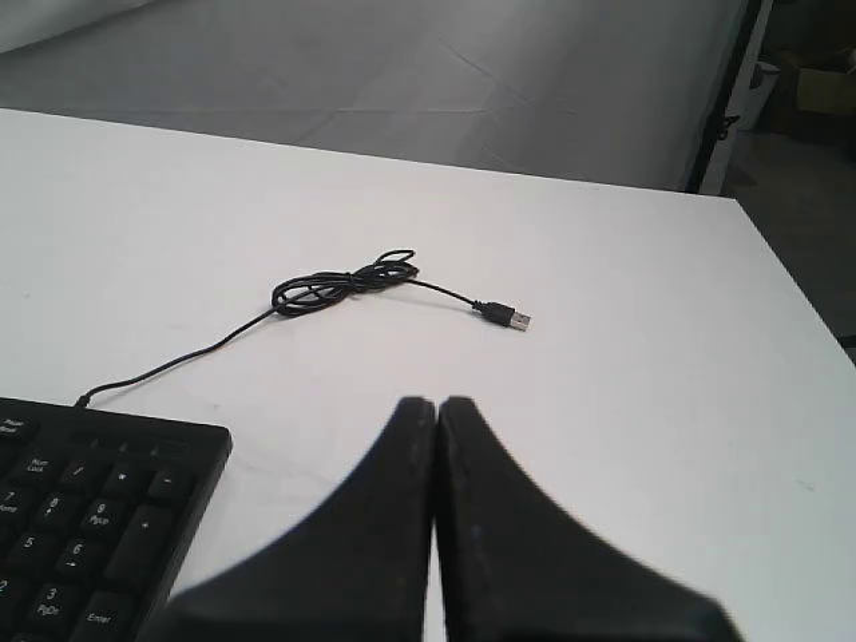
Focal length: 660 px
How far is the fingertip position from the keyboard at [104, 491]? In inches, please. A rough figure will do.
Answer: 8 inches
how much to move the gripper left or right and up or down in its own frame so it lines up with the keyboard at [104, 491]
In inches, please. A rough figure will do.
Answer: 5 inches left, 4 inches down
